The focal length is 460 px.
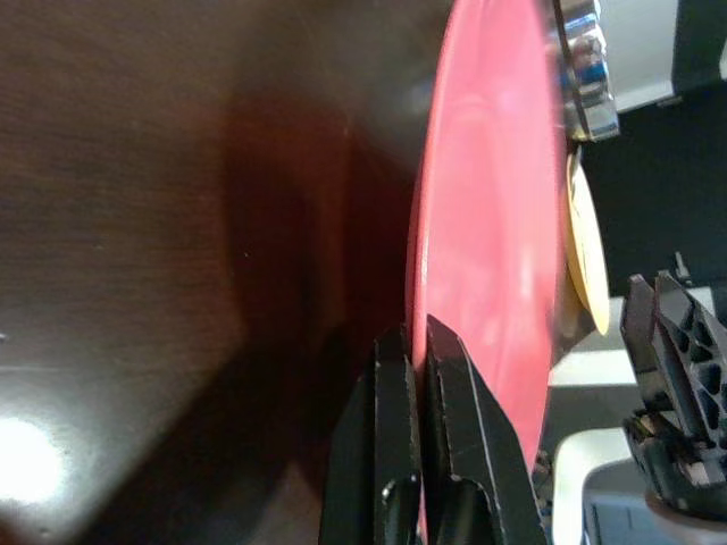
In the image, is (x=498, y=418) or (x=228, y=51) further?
(x=228, y=51)

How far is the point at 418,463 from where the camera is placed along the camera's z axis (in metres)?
0.07

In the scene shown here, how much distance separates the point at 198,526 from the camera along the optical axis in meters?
0.09

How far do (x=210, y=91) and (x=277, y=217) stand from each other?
0.03m

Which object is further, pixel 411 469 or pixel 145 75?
pixel 145 75

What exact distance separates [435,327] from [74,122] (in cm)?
7.3

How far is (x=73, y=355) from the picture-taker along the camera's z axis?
7.4cm

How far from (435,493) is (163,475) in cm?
4.8

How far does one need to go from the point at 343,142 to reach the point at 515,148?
9.3cm

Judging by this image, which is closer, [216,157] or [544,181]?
[216,157]

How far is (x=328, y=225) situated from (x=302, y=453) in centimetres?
5.9

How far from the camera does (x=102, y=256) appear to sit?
78 millimetres

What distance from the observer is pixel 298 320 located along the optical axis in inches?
4.48

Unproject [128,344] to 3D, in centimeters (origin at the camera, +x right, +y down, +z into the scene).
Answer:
(-4.2, 1.3, 8.0)

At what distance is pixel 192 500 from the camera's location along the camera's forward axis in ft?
0.28

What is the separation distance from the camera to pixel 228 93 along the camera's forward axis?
3.99 inches

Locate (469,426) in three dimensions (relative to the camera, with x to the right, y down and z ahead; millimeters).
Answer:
(16, 24, 72)

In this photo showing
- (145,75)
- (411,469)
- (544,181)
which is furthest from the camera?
(544,181)

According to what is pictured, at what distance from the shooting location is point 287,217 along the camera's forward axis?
115mm

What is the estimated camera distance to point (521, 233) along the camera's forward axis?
21.6cm

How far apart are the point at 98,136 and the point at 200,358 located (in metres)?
0.04

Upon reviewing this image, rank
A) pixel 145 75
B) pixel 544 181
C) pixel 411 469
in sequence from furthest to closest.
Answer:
pixel 544 181 → pixel 145 75 → pixel 411 469

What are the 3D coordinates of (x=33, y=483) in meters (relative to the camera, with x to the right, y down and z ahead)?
(-0.049, 0.031, 0.068)
